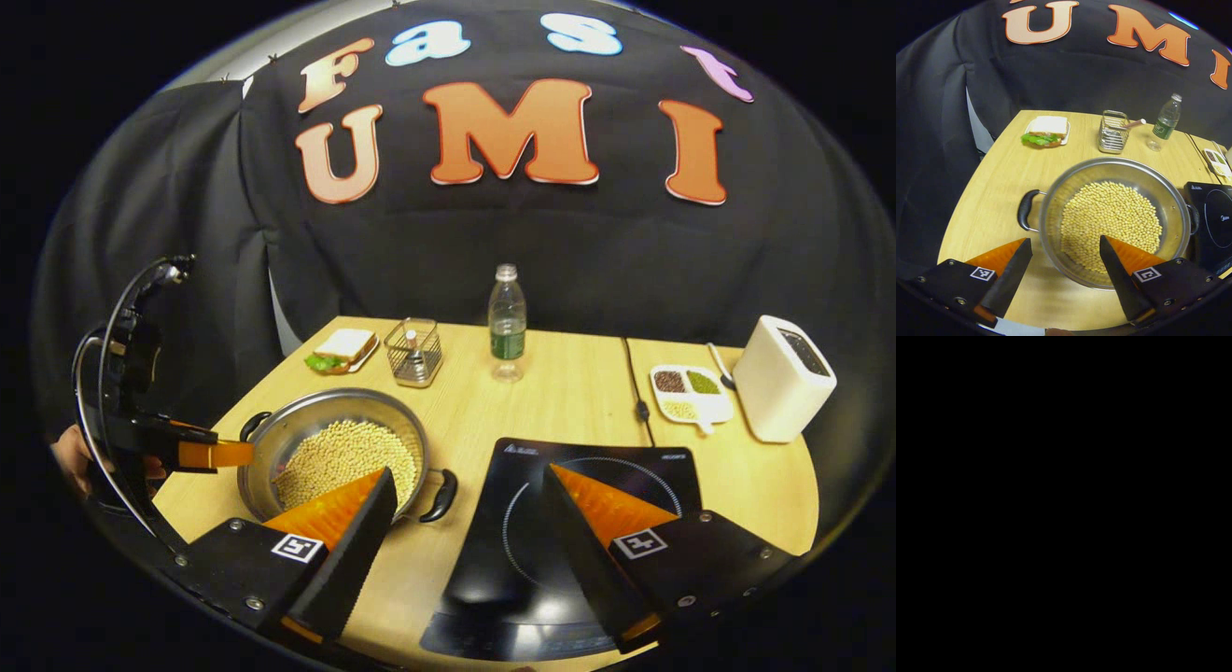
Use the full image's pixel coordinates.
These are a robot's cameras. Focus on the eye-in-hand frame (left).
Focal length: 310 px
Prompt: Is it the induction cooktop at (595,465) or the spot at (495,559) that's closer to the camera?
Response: The spot at (495,559) is closer to the camera.

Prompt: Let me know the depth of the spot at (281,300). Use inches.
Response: That's 34.2 in.

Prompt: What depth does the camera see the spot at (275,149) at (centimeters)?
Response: It's 53.6 cm away.

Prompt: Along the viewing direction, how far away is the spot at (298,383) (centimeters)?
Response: About 57.8 cm from the camera.

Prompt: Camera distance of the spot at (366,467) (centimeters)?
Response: Maybe 36.0 cm.

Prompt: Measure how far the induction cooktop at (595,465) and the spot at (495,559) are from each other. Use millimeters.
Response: I'd say 168 mm.

